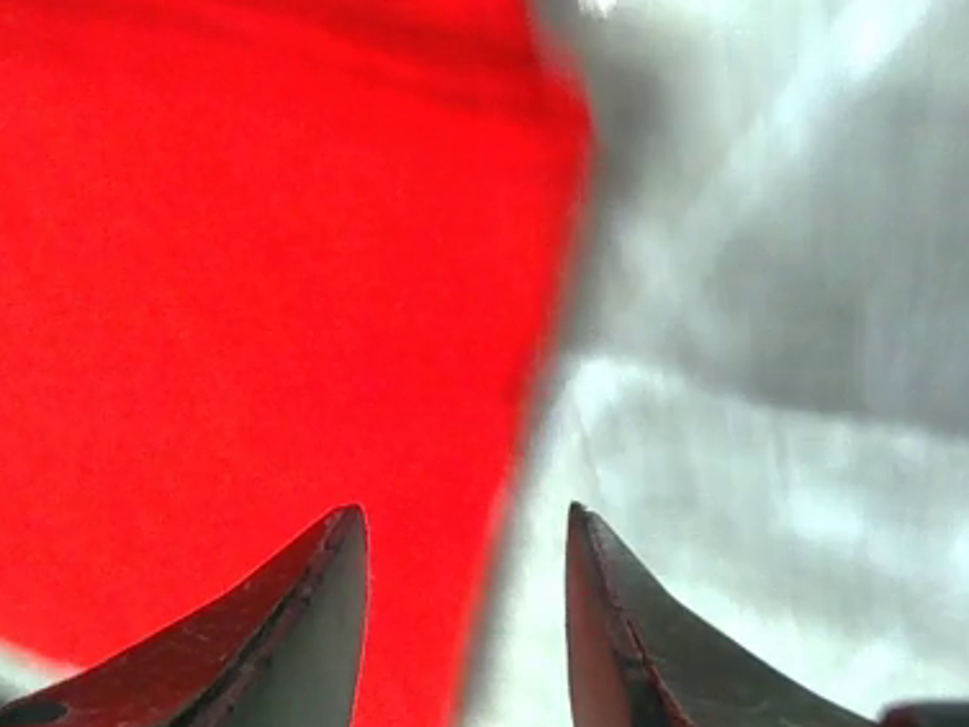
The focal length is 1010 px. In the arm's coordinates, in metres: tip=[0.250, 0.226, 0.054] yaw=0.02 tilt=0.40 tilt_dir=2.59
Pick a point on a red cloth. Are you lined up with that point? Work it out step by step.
Red cloth: pixel (122, 147)
Spot straight below the gripper: (546, 379)
Gap right in the image ≈ -0.076 m
Gap up in the image ≈ 0.035 m
Image right, in the arm's axes = (cos(yaw), sin(yaw)) = (cos(0.02), sin(0.02)) = (1.000, 0.020)
Image up, in the arm's axes = (-sin(yaw), cos(yaw)) = (-0.020, 1.000)
Move = gap right · image right + gap up · image up = -0.076 · (1.000, 0.020) + 0.035 · (-0.020, 1.000) = (-0.077, 0.033) m
Goal = tip + move = (0.250, 0.226) + (-0.077, 0.033) = (0.173, 0.259) m
Distance to move = √((-0.077)² + 0.033²) = 0.084 m
Lined up (within 0.02 m)? 0.084 ≥ 0.02, so no
